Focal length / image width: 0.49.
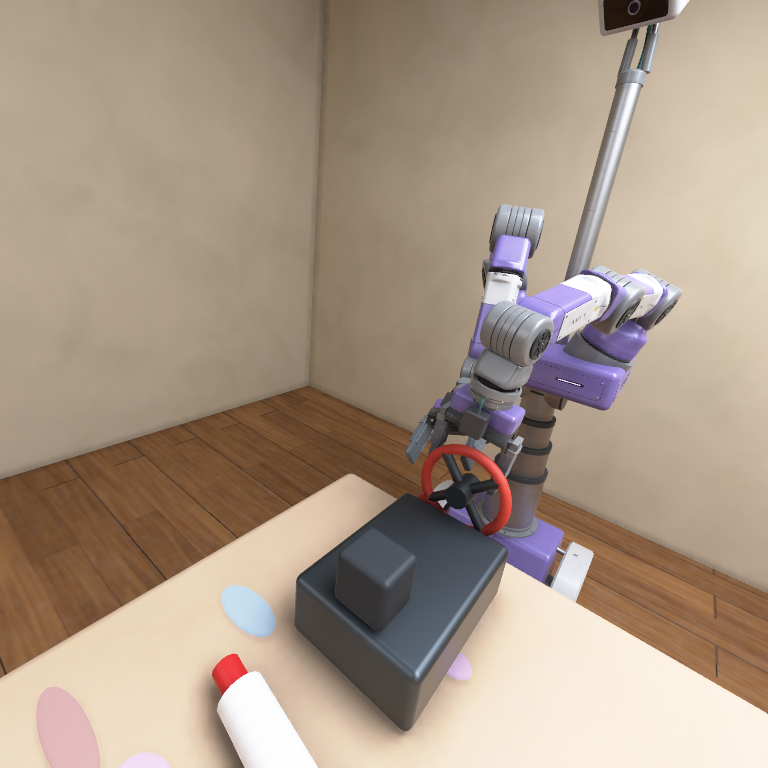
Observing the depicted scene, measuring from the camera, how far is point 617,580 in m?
1.608

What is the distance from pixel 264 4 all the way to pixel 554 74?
59.38 inches

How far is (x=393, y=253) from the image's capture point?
7.770ft

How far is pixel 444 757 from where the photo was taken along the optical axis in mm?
395

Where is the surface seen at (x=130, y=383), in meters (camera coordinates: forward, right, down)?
(2.070, -1.326, -0.003)

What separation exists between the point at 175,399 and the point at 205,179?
3.966 feet

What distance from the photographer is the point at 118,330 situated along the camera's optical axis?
76.73 inches

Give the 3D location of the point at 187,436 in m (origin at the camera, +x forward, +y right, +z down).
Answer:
(2.252, -1.118, 0.299)

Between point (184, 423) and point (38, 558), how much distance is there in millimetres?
1047

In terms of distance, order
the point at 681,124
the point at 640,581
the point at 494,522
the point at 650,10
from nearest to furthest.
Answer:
the point at 494,522, the point at 650,10, the point at 681,124, the point at 640,581

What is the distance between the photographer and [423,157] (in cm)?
211.5

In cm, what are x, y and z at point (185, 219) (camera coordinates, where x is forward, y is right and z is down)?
(203.5, -102.1, -84.6)

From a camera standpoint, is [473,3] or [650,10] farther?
[473,3]

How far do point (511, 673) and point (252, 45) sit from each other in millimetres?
2730

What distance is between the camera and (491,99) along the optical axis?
6.054 ft

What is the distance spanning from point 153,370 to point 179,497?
76.3 centimetres

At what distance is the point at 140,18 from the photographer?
1.653 metres

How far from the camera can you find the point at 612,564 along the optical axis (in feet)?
5.537

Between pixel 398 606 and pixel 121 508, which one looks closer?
pixel 398 606

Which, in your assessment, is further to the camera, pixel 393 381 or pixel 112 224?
pixel 393 381

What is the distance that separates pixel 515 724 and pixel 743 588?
6.160 ft

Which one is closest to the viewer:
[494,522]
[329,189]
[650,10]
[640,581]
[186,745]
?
[186,745]

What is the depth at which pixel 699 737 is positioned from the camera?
437mm
